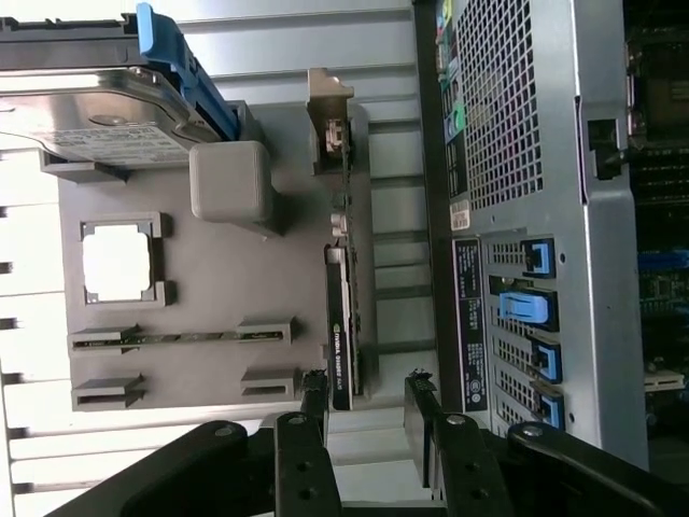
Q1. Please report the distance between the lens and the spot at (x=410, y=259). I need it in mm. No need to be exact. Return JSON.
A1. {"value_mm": 308}

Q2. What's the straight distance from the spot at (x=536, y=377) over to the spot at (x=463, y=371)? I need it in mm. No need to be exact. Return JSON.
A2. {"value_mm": 115}

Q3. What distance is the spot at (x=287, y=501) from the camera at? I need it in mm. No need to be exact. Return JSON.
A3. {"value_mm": 72}

